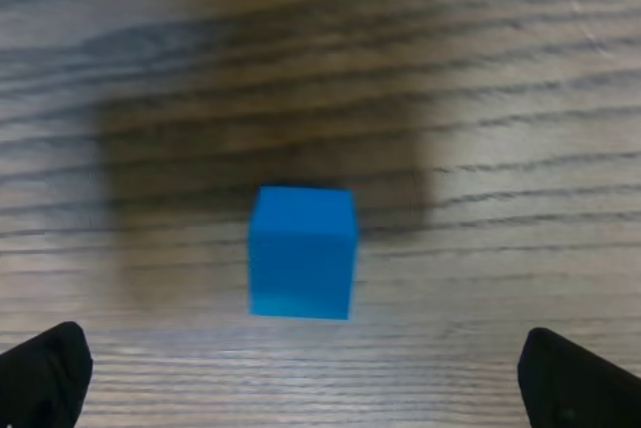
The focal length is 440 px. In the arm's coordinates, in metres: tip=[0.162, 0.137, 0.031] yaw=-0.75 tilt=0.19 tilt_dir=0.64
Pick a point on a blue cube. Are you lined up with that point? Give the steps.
Blue cube: pixel (302, 254)
Spot straight below the gripper: (308, 306)
Error right in the image ≈ -0.001 m
Error up in the image ≈ 0.014 m
Image right, in the arm's axes = (cos(yaw), sin(yaw)) = (cos(-0.75), sin(-0.75)) = (0.732, -0.682)
Image up, in the arm's axes = (-sin(yaw), cos(yaw)) = (0.682, 0.732)
Move = error right · image right + error up · image up = -0.001 · (0.732, -0.682) + 0.014 · (0.682, 0.732) = (0.009, 0.011) m
New position = tip + move = (0.162, 0.137) + (0.009, 0.011) = (0.171, 0.148) m
Length of the move = √(0.009² + 0.011²) = 0.014 m
Lined up (within 0.02 m)? 0.014 < 0.02, so yes
